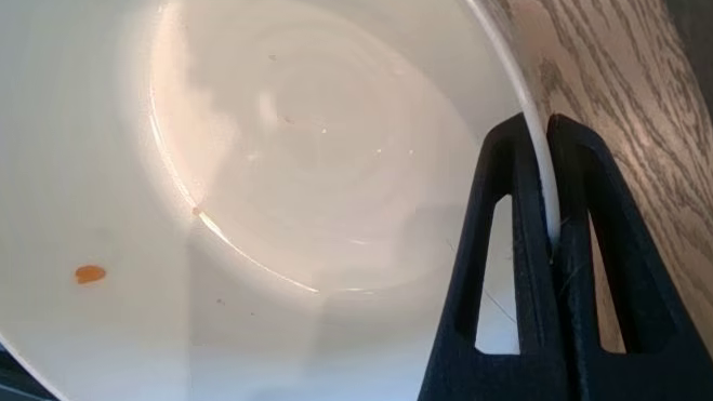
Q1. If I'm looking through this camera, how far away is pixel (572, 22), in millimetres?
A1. Approx. 591 mm

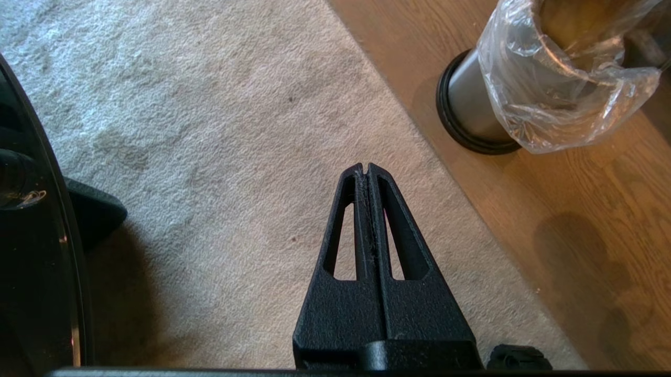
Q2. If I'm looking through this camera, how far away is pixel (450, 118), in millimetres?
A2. Approx. 698 mm

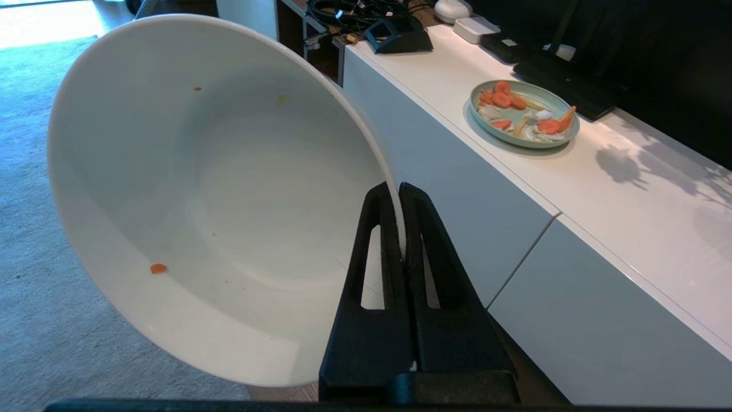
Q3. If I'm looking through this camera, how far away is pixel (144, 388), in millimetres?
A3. Approx. 701 mm

